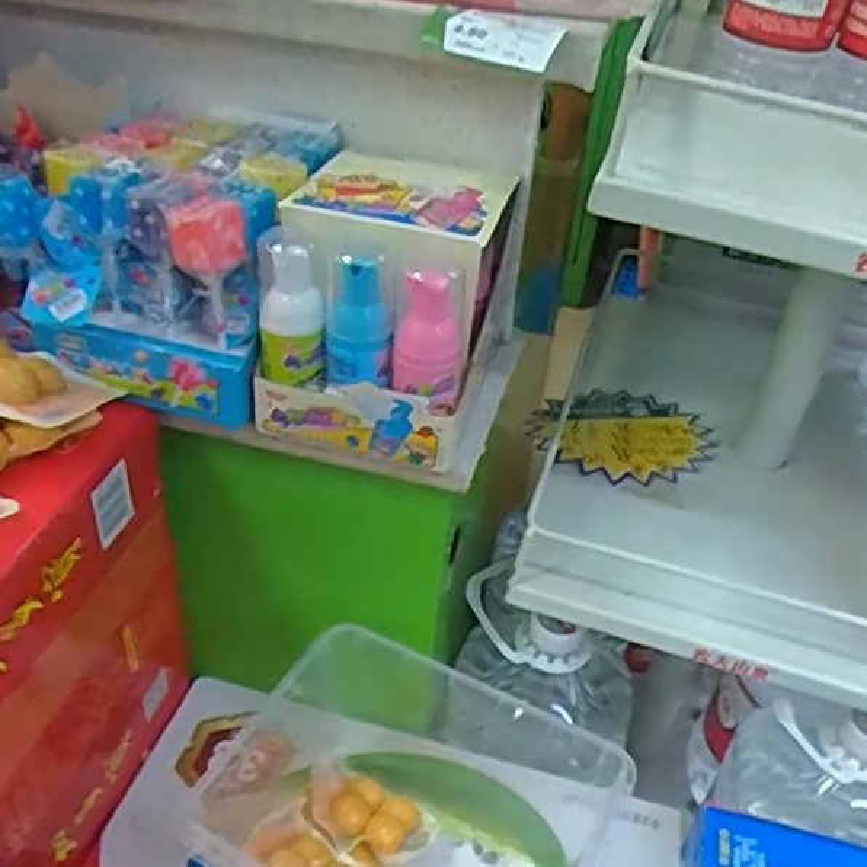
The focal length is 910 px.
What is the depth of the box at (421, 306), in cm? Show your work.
Endpoints: (372, 155), (372, 470)
Real size: about 17.7 cm
Size in pixels = 470 - 155 = 315 px
Distance from the camera = focal length * real size / size in pixels = 910 * 17.7 / 315 = 51.1 cm
